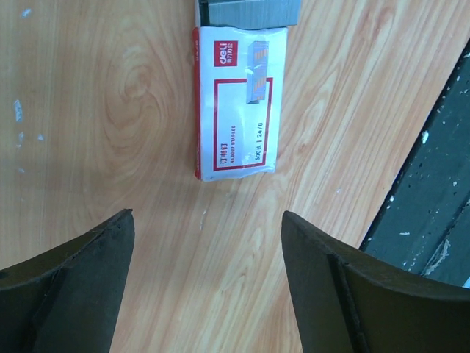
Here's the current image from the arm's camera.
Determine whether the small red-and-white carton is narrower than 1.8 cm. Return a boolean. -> false
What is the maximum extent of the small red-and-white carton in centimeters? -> approx. 6.6 cm
